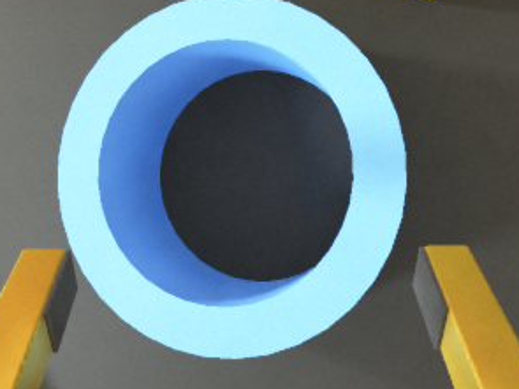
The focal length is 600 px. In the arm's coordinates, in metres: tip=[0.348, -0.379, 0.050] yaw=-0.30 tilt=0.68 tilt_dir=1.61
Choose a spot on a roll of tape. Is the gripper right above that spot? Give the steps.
Roll of tape: at (129, 190)
Where the gripper would land, going straight down: (303, 238)
Offset right in the image ≈ -0.054 m
Offset up in the image ≈ 0.017 m
Image right, in the arm's axes = (cos(yaw), sin(yaw)) = (cos(-0.30), sin(-0.30)) = (0.955, -0.296)
Image up, in the arm's axes = (-sin(yaw), cos(yaw)) = (0.296, 0.955)
Move = offset right × image right + offset up × image up = -0.054 × (0.955, -0.296) + 0.017 × (0.296, 0.955) = (-0.047, 0.032) m
Goal = tip + move = (0.348, -0.379) + (-0.047, 0.032) = (0.301, -0.347) m
Length of the move = √((-0.047)² + 0.032²) = 0.057 m
Lined up (within 0.02 m)? 0.057 ≥ 0.02, so no
